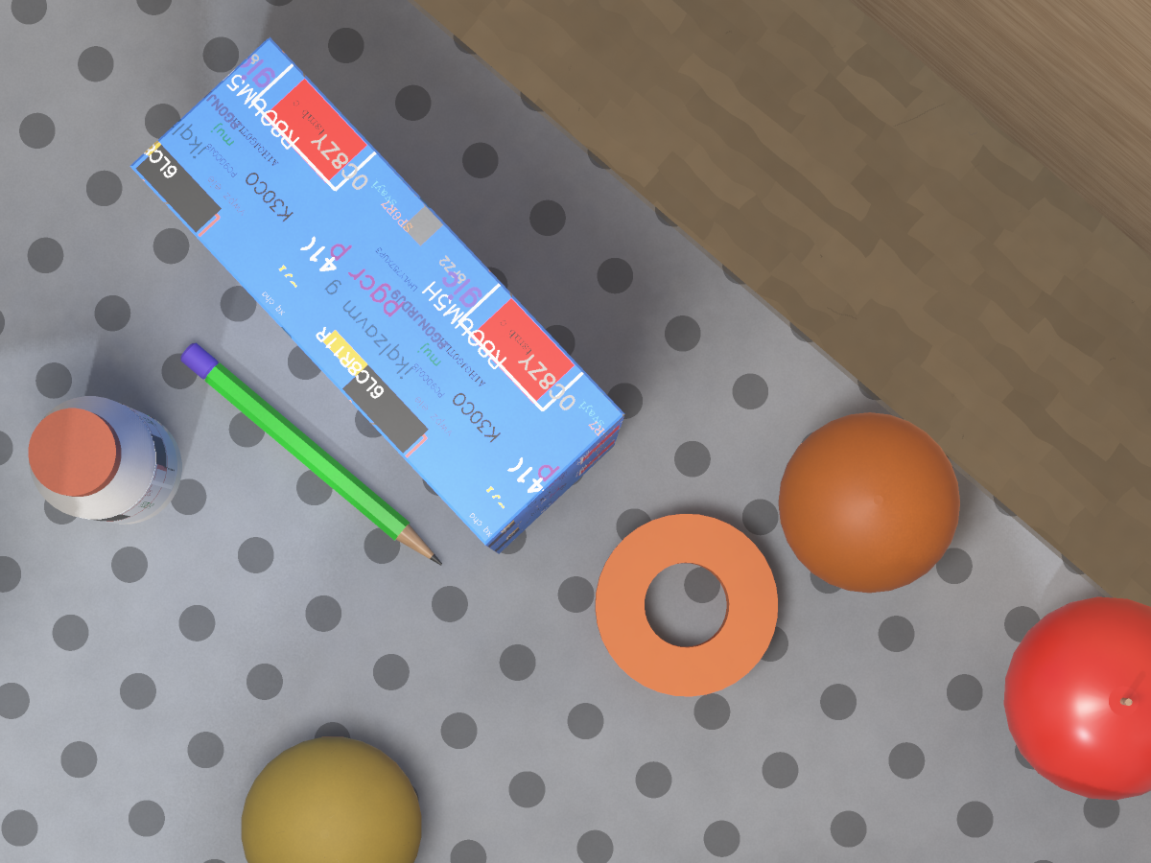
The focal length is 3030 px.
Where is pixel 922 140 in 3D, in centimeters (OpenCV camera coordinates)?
(21.0, -17.6, 183.4)

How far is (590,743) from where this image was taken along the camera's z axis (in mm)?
1154

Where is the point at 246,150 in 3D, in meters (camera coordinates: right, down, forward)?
(-0.104, -0.089, 0.961)

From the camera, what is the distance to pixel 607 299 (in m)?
1.16

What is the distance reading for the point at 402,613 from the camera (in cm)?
115.7

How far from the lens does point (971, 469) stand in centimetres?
182.3

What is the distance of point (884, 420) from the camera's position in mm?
1114

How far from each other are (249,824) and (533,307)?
0.739 feet

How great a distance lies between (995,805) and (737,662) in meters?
0.12

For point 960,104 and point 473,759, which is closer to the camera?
point 473,759

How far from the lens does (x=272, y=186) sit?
3.150 ft

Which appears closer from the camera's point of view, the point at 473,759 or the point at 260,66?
the point at 260,66

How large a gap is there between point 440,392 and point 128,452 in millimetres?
151

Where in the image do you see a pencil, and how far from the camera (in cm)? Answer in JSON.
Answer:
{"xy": [304, 449], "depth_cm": 115.2}

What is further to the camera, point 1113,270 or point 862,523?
point 1113,270

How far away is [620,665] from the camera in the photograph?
113.7 cm

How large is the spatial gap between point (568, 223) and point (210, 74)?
150mm

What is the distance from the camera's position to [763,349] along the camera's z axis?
1163mm

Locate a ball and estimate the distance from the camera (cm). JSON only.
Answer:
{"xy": [869, 502], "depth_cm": 109.3}
